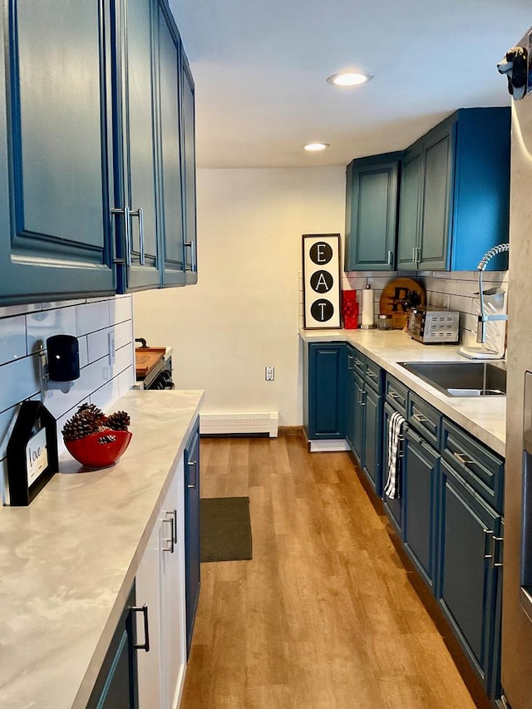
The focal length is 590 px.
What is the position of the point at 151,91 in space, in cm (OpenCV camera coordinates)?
(-32, -73, 165)

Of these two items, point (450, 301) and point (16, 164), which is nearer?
point (16, 164)

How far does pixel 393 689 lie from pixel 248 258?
11.6 feet

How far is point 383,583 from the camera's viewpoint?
2697 mm

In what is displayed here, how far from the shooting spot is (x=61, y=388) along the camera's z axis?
1.61 meters

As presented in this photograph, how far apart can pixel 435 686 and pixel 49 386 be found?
163 cm

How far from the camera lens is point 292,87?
8.91 feet

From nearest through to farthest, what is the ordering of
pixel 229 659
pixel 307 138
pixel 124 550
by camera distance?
pixel 124 550 < pixel 229 659 < pixel 307 138

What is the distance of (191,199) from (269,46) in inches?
28.1

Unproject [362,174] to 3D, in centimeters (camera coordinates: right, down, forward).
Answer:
(72, -135, 442)

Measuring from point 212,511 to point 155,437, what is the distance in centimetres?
188

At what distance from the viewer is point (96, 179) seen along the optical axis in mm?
1132

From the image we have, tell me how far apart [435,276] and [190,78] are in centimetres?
250

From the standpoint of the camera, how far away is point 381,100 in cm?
293

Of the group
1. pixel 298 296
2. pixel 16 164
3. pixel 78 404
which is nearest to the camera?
pixel 16 164

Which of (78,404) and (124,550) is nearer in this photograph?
(124,550)

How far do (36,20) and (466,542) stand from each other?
1880mm

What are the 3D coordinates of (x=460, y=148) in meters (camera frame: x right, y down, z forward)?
(1.03, -1.09, 3.12)

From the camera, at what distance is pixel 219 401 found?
505cm

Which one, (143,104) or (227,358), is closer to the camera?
(143,104)

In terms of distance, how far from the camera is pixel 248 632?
2.35 meters

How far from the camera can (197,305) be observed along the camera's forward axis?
495 centimetres

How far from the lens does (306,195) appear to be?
4828 mm
